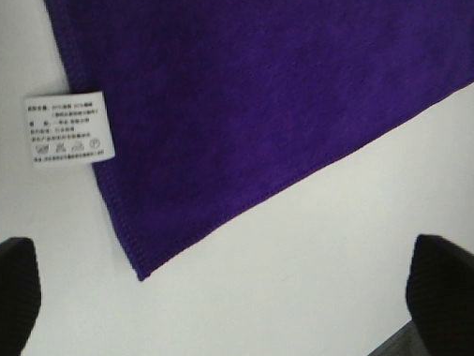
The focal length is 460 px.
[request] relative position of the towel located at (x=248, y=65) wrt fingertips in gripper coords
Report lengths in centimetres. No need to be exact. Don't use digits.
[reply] Right one centimetre / up three centimetres / forward twelve centimetres.
